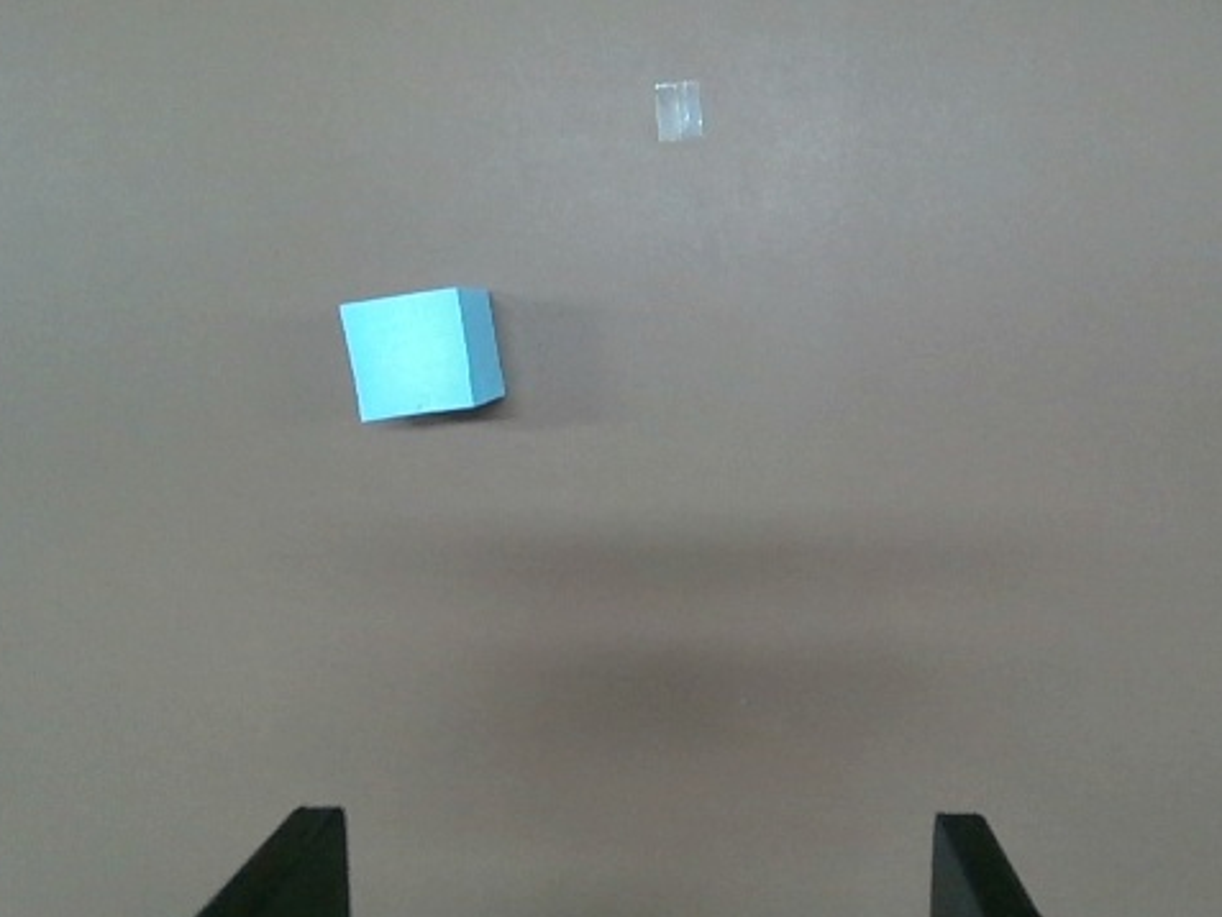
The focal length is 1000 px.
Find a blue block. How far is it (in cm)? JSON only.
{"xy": [423, 349], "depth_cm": 49.9}
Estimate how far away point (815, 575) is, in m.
0.565
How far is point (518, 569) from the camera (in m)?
0.569
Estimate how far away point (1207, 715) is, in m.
0.573
